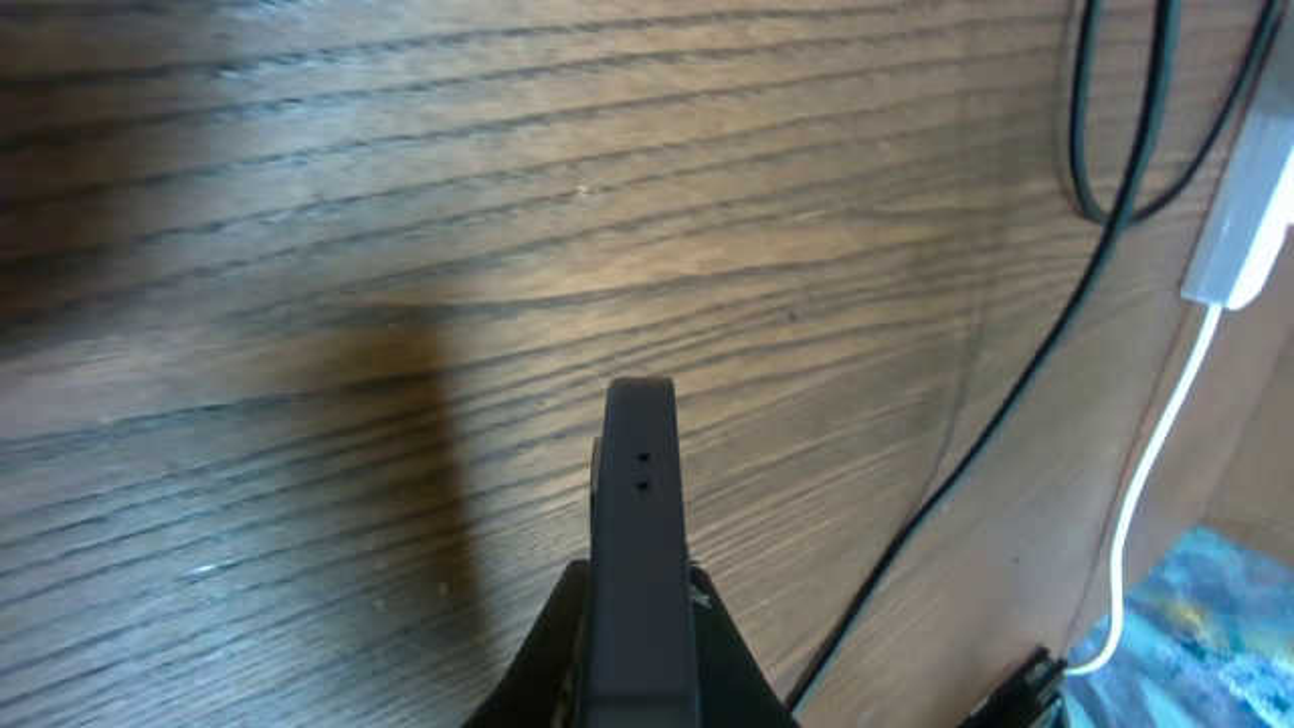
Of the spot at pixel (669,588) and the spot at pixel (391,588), the spot at pixel (391,588) is lower.
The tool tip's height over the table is 5.4cm.
